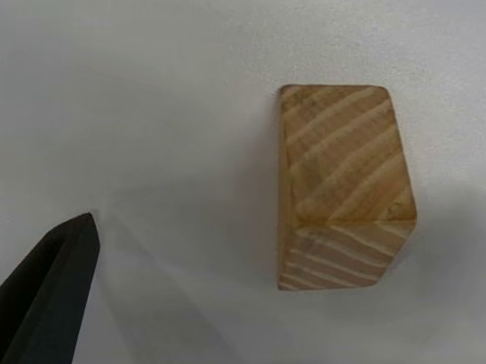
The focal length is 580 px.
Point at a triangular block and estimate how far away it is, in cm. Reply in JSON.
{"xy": [342, 185], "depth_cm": 11.8}
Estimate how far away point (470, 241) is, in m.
0.147
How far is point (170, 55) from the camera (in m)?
0.122
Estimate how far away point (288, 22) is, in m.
0.124
